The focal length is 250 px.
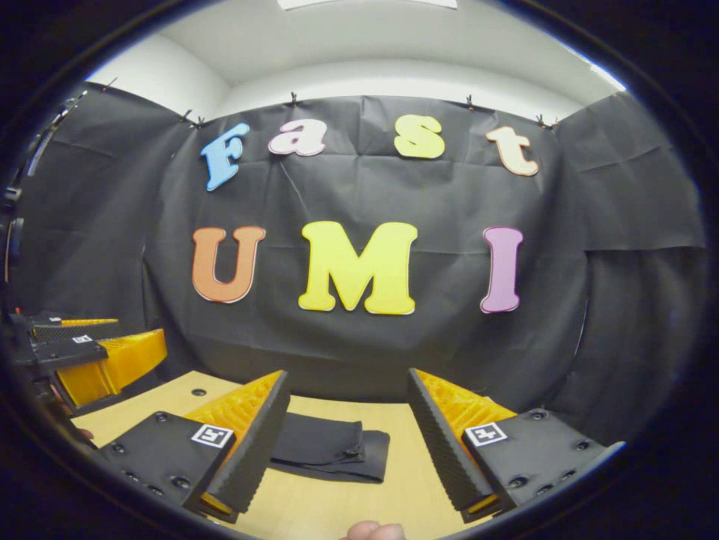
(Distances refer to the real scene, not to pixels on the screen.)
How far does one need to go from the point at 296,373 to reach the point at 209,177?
0.945 m

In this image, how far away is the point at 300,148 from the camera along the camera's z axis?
2.673 ft

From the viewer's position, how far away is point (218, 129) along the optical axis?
2.797 ft

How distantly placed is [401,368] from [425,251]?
16.47 inches

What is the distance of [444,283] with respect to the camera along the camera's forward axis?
70.2 cm

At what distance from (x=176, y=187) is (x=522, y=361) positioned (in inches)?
64.05

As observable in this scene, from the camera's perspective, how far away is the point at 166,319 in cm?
71.3

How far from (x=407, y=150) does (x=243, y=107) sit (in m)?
0.957

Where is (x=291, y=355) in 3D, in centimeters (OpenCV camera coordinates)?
(-21.6, 31.0, 71.0)

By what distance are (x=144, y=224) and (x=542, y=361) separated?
1.784m

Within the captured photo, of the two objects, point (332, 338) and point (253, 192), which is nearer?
point (332, 338)

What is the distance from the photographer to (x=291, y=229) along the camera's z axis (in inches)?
30.28

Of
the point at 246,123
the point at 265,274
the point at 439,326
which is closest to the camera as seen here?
the point at 439,326

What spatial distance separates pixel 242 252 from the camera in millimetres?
759

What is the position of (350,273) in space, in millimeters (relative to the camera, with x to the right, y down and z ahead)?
(-26, 12, 723)

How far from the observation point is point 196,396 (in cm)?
55.6

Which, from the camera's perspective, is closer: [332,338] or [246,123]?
[332,338]

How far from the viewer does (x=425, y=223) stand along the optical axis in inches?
29.10

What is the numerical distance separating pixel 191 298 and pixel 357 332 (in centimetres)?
63.1

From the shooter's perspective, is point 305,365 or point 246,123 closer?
point 305,365

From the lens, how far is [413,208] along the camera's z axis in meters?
0.751

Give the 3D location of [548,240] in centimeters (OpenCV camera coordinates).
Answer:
(72.4, -13.3, 70.6)

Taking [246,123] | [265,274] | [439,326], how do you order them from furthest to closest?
[246,123] → [265,274] → [439,326]
